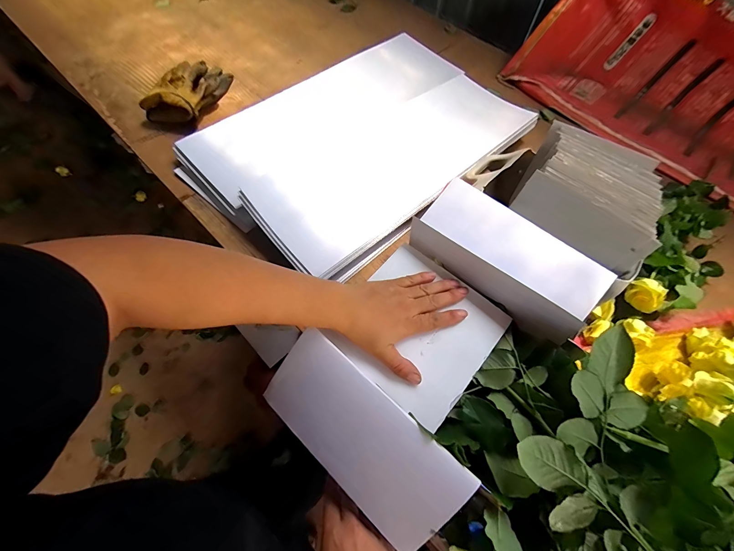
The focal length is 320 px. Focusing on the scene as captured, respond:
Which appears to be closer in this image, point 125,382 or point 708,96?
point 708,96

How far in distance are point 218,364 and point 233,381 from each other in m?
0.11

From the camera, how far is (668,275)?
518 millimetres

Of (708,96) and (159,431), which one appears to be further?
(159,431)

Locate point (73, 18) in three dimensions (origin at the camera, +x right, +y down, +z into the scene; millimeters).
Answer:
(-756, -661, 832)

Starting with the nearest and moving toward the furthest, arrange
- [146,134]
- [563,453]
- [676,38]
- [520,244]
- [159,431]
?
[563,453] < [520,244] < [146,134] < [676,38] < [159,431]

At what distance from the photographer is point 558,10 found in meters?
0.81

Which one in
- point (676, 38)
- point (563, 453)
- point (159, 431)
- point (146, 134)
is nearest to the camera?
point (563, 453)

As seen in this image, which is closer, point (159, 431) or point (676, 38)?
point (676, 38)

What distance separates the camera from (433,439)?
286 millimetres

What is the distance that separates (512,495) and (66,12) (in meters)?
1.37

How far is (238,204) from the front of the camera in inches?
22.09

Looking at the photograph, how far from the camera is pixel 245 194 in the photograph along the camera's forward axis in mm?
546

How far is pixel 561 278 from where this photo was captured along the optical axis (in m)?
0.35

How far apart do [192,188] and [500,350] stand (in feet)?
2.01

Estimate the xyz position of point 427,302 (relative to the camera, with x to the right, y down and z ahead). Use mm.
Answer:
(68, 30, 361)

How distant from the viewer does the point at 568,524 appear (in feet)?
0.85

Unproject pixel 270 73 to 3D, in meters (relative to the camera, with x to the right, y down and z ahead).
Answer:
(-0.234, -0.492, 0.787)

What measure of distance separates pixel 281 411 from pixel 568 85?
0.96m

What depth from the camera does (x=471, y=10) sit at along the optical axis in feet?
3.36

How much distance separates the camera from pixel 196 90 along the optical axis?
2.193 ft

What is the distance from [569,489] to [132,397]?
148.1 centimetres

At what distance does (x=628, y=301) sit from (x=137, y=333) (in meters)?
1.61
